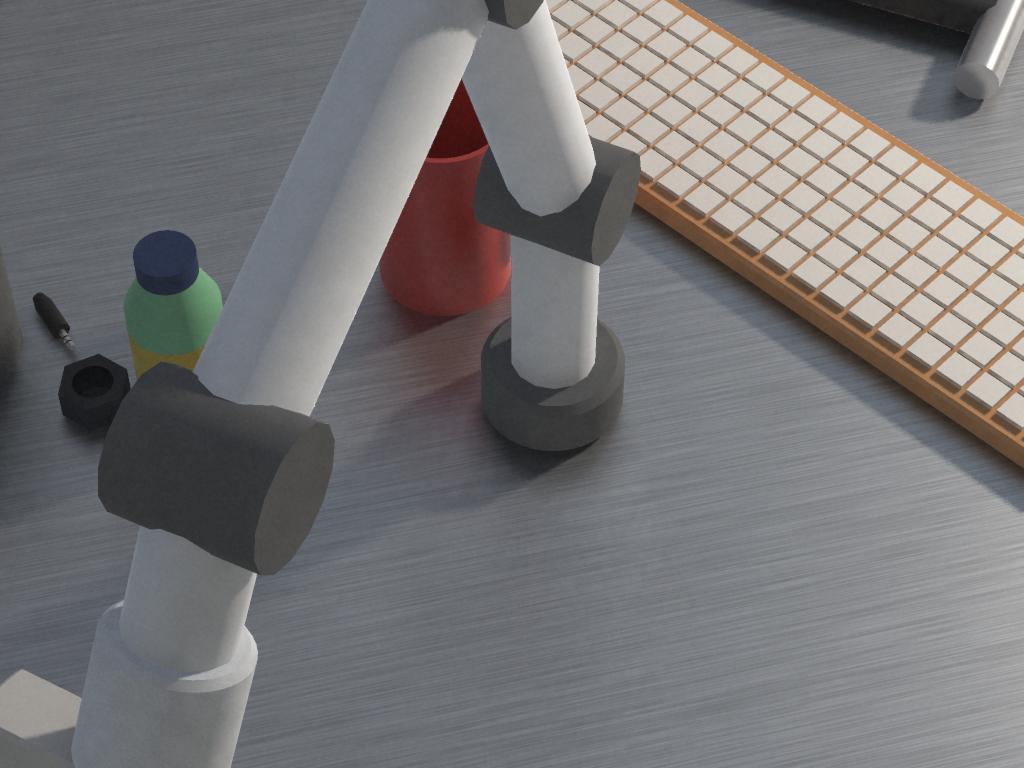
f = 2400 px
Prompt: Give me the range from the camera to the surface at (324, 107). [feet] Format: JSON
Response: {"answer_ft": 2.8}

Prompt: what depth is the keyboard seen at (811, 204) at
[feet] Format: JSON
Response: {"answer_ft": 4.2}

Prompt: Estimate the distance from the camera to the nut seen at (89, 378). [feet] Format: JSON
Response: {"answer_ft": 4.0}

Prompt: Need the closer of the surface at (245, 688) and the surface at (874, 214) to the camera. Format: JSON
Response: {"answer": "surface at (245, 688)"}

